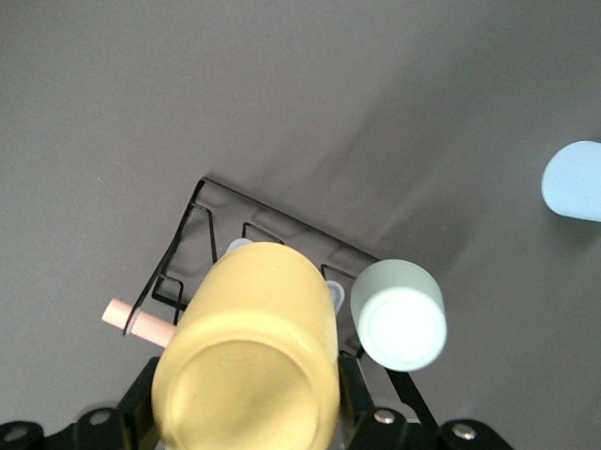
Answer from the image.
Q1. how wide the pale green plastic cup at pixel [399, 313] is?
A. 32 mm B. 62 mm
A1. B

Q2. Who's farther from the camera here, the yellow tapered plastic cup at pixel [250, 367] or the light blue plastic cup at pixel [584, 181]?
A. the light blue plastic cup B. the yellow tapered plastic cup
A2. A

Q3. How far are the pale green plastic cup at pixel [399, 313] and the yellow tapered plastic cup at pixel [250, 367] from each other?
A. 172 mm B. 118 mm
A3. A

